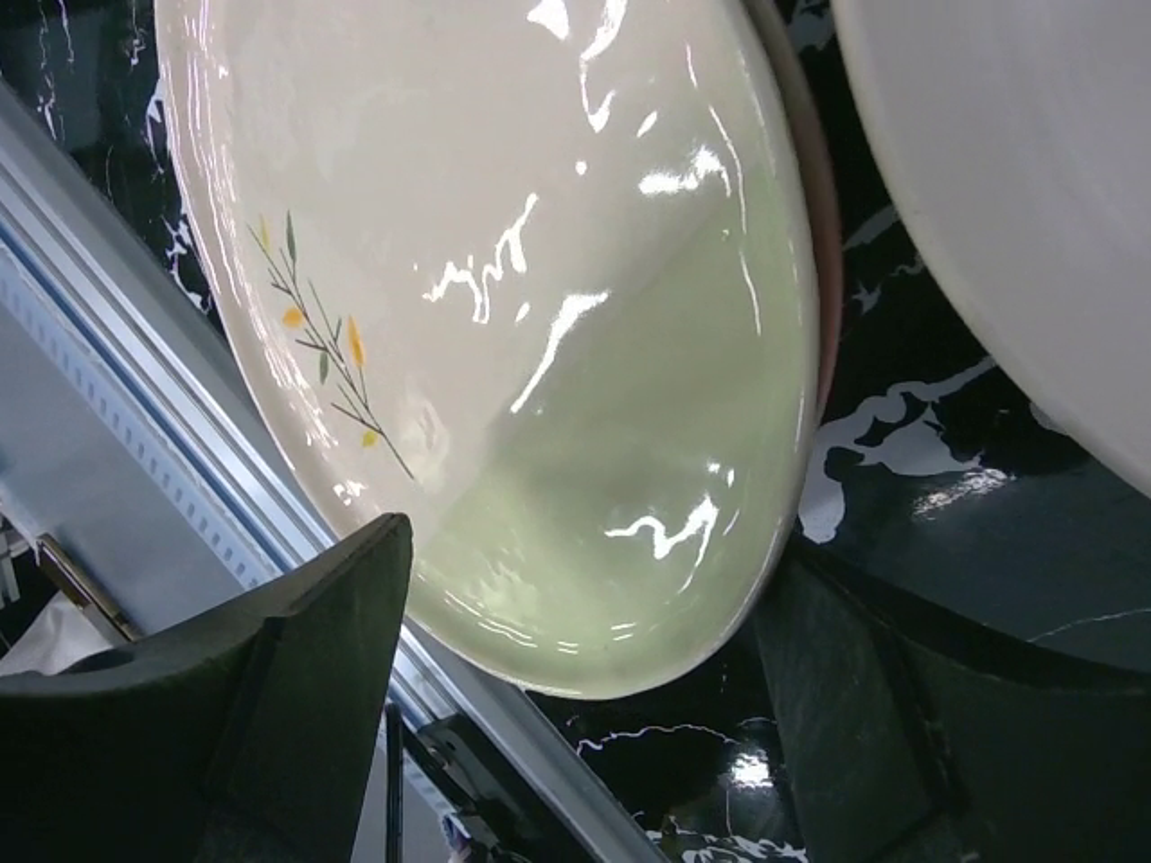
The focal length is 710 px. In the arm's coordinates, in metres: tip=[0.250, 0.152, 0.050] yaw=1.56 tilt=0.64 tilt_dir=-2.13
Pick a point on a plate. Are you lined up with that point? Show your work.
Plate: at (506, 238)
Spot straight below the gripper: (605, 499)
Gap right in the picture: about -0.033 m
Gap up in the picture: about 0.052 m
Picture right, in the arm's axes = (cos(yaw), sin(yaw)) = (cos(1.56), sin(1.56)) = (0.011, 1.000)
Picture up, in the arm's axes = (-sin(yaw), cos(yaw)) = (-1.000, 0.011)
Move = gap right * picture right + gap up * picture up = -0.033 * (0.011, 1.000) + 0.052 * (-1.000, 0.011) = (-0.052, -0.032) m
New position = tip + move = (0.250, 0.152) + (-0.052, -0.032) = (0.198, 0.120) m
Distance to move = sqrt((-0.052)^2 + (-0.032)^2) = 0.061 m
Lined up (within 0.02 m)? 0.061 >= 0.02, so no
